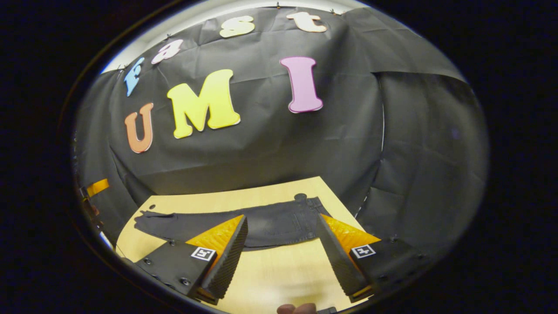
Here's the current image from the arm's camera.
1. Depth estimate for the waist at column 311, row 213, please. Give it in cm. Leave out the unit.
43.9
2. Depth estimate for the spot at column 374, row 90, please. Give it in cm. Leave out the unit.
55.1
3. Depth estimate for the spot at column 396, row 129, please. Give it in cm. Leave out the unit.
55.1
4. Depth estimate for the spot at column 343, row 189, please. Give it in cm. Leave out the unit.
73.8
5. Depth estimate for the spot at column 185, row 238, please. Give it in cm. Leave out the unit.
32.6
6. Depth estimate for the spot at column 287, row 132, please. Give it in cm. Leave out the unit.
60.9
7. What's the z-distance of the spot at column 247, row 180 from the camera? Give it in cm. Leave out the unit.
68.4
